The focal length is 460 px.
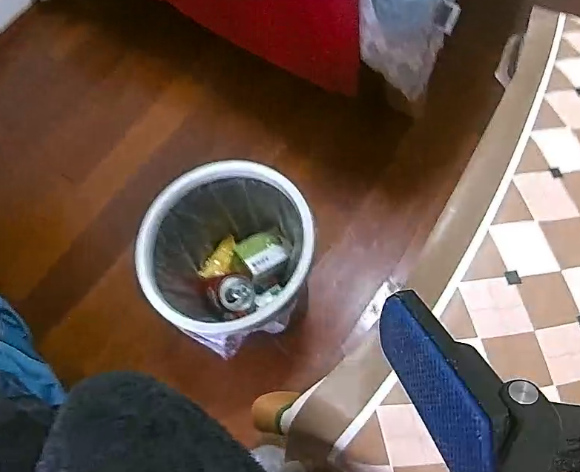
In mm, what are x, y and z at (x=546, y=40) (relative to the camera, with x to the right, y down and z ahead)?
(338, -221, 474)

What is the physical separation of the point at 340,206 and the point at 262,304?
31.1 centimetres

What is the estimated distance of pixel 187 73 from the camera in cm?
116.1

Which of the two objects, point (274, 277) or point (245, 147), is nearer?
point (274, 277)

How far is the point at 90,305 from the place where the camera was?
906 mm

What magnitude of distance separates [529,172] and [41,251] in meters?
1.01

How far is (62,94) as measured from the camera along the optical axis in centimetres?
121.8

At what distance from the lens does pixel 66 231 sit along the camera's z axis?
3.279 ft

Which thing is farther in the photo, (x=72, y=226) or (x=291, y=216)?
(x=72, y=226)

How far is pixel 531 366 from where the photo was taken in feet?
1.10

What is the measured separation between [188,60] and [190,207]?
66.5cm

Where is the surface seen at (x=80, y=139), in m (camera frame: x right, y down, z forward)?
(-0.560, -0.254, 1.120)

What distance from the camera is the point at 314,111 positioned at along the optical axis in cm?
103.7

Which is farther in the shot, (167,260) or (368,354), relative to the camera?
(167,260)

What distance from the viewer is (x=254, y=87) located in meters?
1.10

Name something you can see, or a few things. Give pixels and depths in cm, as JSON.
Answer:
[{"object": "round white trash bin", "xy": [159, 252], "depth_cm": 66.2}, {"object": "can", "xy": [237, 291], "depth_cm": 68.2}, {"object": "glossy wood floor", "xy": [59, 133], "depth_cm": 114.4}]

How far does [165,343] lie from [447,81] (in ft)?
2.81

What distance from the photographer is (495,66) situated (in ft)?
3.30
